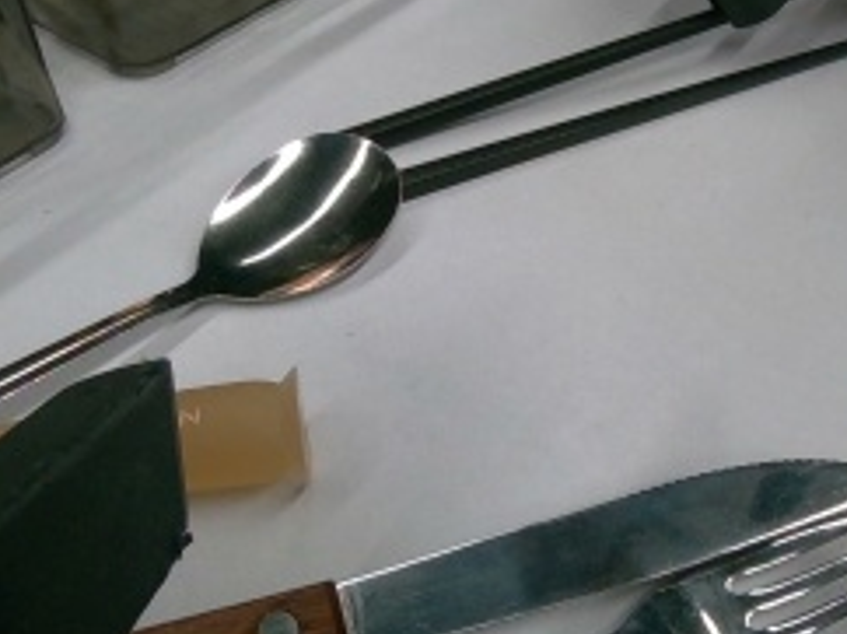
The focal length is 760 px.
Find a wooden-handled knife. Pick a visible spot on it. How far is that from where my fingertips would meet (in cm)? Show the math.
Where the fingertips would meet: at (523, 394), depth ≈ 11.4 cm
Wooden-handled knife: at (558, 562), depth ≈ 12.8 cm
Forward = object depth - fingertip depth = 12.8 - 11.4 = 1.4 cm
Right of the fingertips ≈ 0.7 cm
Down from the fingertips ≈ 2.9 cm
Total distance = sqrt(forward^2 + right^2 + down^2) = sqrt(1.4^2 + 0.7^2 + 2.9^2) = 3.3 cm
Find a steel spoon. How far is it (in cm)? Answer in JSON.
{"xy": [302, 215], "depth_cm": 16.9}
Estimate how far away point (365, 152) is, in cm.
17.9
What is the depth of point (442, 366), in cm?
15.7
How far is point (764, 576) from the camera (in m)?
0.129
